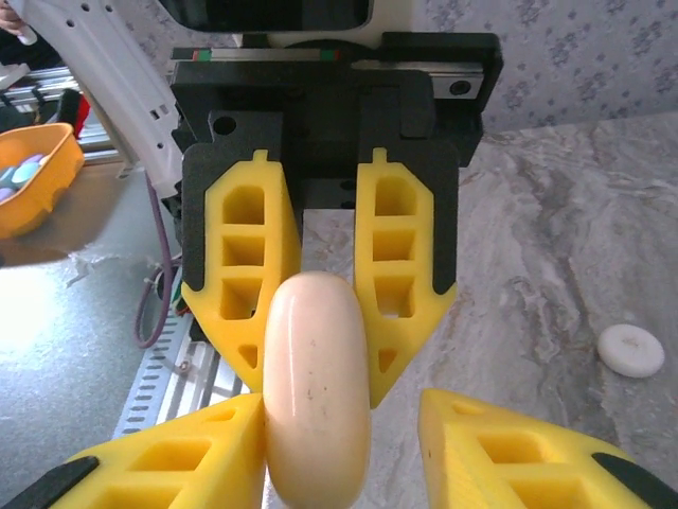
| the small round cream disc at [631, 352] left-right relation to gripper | Right. |
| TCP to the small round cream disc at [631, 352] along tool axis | 0.215 meters. |
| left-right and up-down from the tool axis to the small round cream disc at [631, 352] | Right by 0.252 meters, then down by 0.156 meters. |
